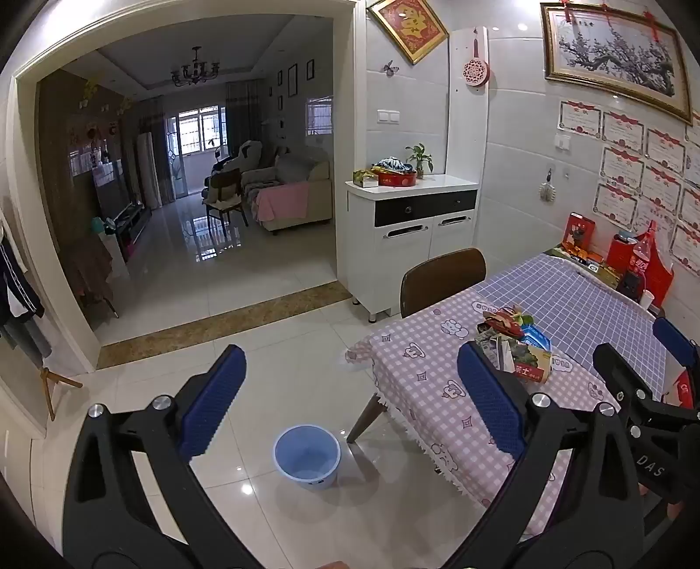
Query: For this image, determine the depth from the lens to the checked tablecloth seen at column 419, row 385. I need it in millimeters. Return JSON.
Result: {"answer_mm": 544}
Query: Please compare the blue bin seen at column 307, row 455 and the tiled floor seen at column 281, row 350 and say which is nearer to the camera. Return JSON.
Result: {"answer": "blue bin"}
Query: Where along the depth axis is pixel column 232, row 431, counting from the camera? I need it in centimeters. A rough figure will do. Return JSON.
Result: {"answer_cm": 106}
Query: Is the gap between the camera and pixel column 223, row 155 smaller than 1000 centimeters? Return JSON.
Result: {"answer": true}
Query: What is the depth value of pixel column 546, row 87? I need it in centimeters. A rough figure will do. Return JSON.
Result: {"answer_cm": 98}
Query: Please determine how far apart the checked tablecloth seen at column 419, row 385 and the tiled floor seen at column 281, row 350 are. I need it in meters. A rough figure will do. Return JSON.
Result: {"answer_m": 1.19}
